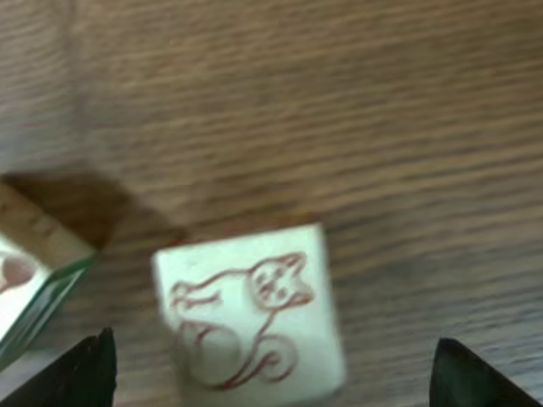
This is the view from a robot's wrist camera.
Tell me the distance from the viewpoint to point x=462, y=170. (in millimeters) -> 130
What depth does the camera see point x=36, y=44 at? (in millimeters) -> 125
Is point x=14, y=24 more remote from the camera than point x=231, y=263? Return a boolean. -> True
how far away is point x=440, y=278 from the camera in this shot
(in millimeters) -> 131
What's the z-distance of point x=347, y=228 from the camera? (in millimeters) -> 130
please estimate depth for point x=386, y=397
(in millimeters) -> 131
